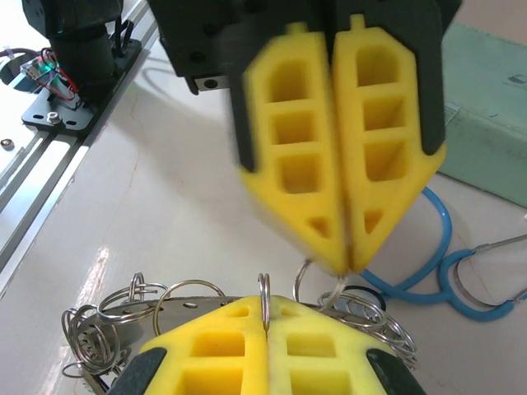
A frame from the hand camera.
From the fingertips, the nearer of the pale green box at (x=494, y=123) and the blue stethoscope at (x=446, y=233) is the blue stethoscope.
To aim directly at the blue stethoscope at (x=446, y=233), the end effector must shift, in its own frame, down.
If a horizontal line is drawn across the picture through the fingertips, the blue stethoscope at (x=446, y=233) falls above it.
